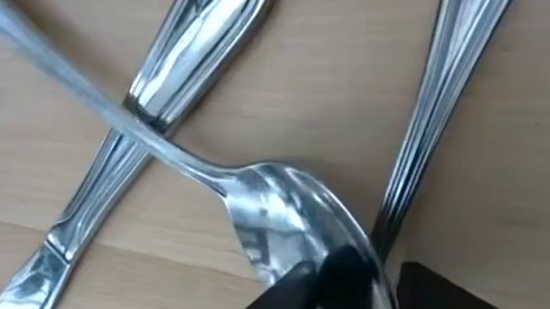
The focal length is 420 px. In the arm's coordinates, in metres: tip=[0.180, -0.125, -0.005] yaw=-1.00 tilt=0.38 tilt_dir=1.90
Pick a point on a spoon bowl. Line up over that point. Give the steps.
Spoon bowl: pixel (303, 247)
Spot straight below the gripper: (363, 280)
Offset right in the picture ≈ -0.012 m
Offset up in the picture ≈ 0.011 m
Picture right, in the arm's axes = (cos(yaw), sin(yaw)) = (cos(-1.00), sin(-1.00)) = (0.540, -0.841)
Picture up, in the arm's axes = (-sin(yaw), cos(yaw)) = (0.841, 0.540)
Move = offset right × picture right + offset up × picture up = -0.012 × (0.540, -0.841) + 0.011 × (0.841, 0.540) = (0.003, 0.016) m
Goal = tip + move = (0.180, -0.125) + (0.003, 0.016) = (0.183, -0.109) m
Length of the move = √(0.003² + 0.016²) = 0.016 m
Already lined up (within 0.02 m)? 0.016 < 0.02, so yes
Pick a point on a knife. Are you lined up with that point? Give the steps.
Knife: pixel (141, 157)
Spot straight below the gripper: (363, 280)
Offset right in the picture ≈ -0.063 m
Offset up in the picture ≈ 0.029 m
Picture right, in the arm's axes = (cos(yaw), sin(yaw)) = (cos(-1.00), sin(-1.00)) = (0.540, -0.841)
Picture up, in the arm's axes = (-sin(yaw), cos(yaw)) = (0.841, 0.540)
Move = offset right × picture right + offset up × picture up = -0.063 × (0.540, -0.841) + 0.029 × (0.841, 0.540) = (-0.010, 0.069) m
Goal = tip + move = (0.180, -0.125) + (-0.010, 0.069) = (0.170, -0.056) m
Length of the move = √((-0.010)² + 0.069²) = 0.070 m
Lined up (within 0.02 m)? 0.070 ≥ 0.02, so no
